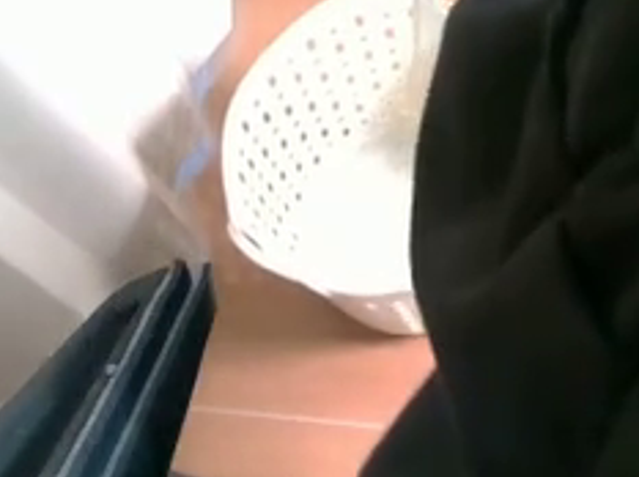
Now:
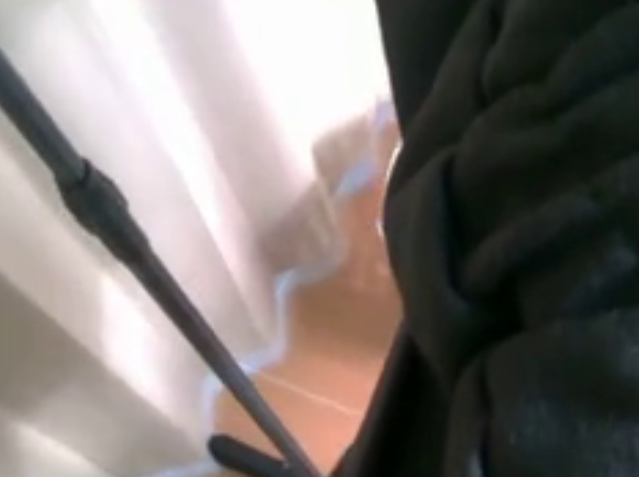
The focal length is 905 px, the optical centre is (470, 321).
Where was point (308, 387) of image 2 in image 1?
[216, 404]
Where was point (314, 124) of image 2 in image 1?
[125, 125]
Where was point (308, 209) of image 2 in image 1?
[152, 216]
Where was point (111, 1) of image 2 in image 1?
out of view
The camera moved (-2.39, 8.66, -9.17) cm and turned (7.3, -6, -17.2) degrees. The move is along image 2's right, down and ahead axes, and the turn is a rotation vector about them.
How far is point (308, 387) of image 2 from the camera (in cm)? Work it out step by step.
In image 1: (216, 404)
Lens distortion: small
With the camera's turn undone = (216, 404) rotated by (-7.3, 6, 17.2) degrees = (282, 452)
Disparity in y = 452 − 387 = 65 px
Pixels from centre = 452 − 321 = 131 px
Depth = (focal length × move down − pixels from centre × move ahead) ÷ disparity = (905 × 8.66 − 131 × (-9.17)) ÷ 65 = (7837.3 − (-1201.27)) ÷ 65 = 9038.57 ÷ 65 = 139.1 cm
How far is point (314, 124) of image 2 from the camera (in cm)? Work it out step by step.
In image 1: (125, 125)
Lens distortion: small
With the camera's turn undone = (125, 125) rotated by (-7.3, 6, 17.2) degrees = (287, 172)
Disparity in y = 172 − 124 = 48 px
Pixels from centre = 172 − 321 = -149 px
Depth = (focal length × move down − pixels from centre × move ahead) ÷ disparity = (905 × 8.66 − (-149) × (-9.17)) ÷ 48 = (7837.3 − 1366.33) ÷ 48 = 6470.97 ÷ 48 = 134.8 cm
